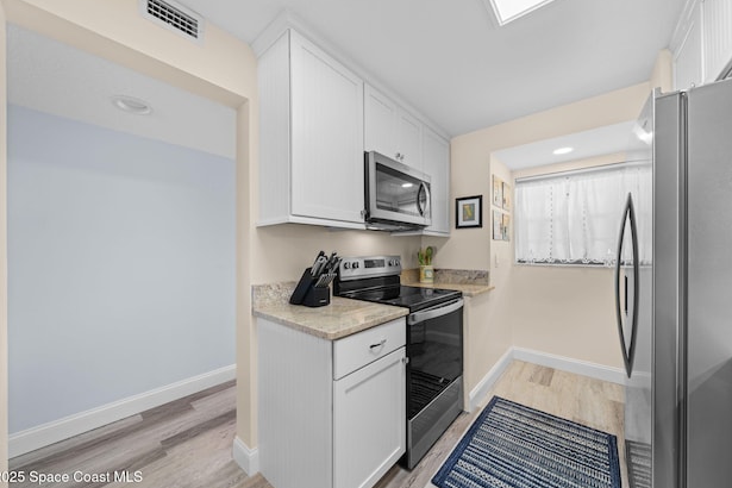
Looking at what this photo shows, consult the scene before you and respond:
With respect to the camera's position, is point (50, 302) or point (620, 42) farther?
point (50, 302)

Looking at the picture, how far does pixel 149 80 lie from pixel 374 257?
6.19ft

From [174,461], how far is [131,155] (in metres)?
2.29

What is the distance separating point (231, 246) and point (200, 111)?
1.39m

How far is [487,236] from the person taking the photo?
105 inches

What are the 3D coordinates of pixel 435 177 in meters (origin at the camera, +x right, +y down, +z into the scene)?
(0.64, -0.61, 2.67)

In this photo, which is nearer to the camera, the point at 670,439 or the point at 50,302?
the point at 670,439

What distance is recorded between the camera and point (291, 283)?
188 cm

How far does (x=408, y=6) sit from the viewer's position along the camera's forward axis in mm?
1412

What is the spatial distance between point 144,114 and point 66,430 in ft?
7.58

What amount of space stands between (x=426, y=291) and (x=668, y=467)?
4.76 feet

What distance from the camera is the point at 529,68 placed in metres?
1.88

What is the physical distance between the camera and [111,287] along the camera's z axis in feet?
7.38

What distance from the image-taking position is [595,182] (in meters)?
2.85

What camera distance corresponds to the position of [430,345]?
71.6 inches

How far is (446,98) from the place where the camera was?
2.26 m

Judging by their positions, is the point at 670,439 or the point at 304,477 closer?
the point at 670,439

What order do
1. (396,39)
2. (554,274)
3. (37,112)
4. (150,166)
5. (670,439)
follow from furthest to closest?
(554,274) > (150,166) > (37,112) > (396,39) > (670,439)

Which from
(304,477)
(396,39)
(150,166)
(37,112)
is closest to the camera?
(304,477)

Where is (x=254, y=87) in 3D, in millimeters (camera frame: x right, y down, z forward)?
(-668, -931, 1709)

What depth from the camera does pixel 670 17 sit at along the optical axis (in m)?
1.47

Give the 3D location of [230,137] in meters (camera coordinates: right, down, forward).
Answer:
(-1.22, -0.95, 2.56)

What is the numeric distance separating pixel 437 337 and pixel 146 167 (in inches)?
107
